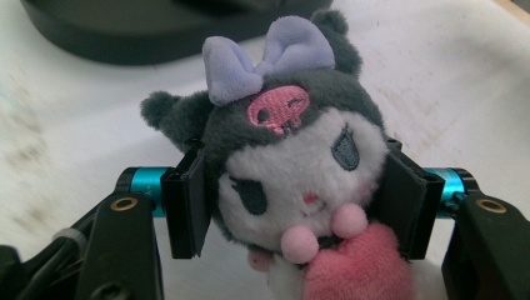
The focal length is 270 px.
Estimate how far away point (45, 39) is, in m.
0.19
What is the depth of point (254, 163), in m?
0.08
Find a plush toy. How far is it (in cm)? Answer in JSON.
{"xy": [284, 119], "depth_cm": 8.4}
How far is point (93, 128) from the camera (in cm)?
16.9
